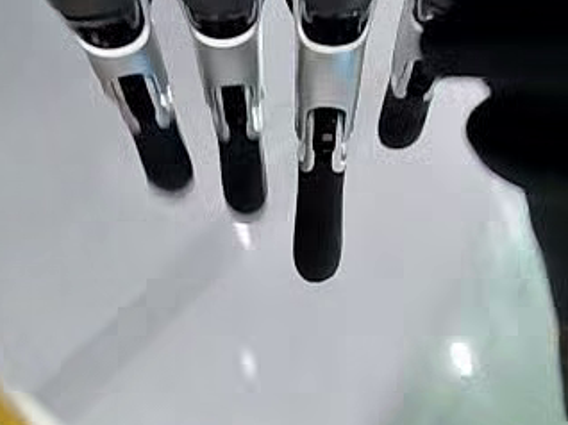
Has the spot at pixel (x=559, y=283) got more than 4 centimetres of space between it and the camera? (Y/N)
Y.

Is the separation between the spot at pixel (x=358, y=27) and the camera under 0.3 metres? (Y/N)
Y.

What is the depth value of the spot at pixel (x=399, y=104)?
Around 0.170 metres.

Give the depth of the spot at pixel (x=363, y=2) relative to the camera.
Around 0.102 metres.

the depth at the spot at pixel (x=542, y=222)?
Around 0.072 metres.

